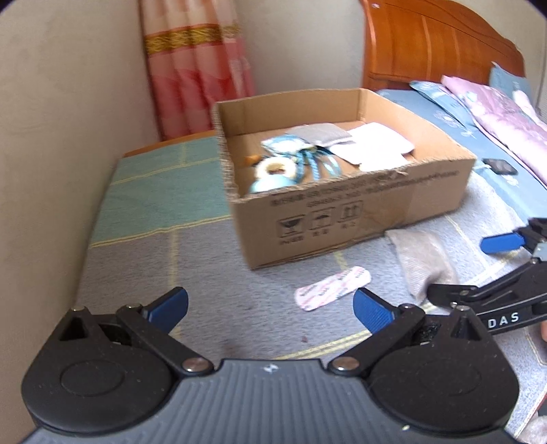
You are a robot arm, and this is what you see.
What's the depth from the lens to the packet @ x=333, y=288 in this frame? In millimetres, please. 197
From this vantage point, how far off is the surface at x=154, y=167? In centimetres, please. 34.4
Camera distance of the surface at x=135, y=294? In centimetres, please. 19.9
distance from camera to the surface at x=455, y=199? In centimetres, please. 22.7
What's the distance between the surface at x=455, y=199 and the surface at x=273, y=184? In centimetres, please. 20.4
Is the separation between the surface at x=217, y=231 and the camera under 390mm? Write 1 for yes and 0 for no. 1
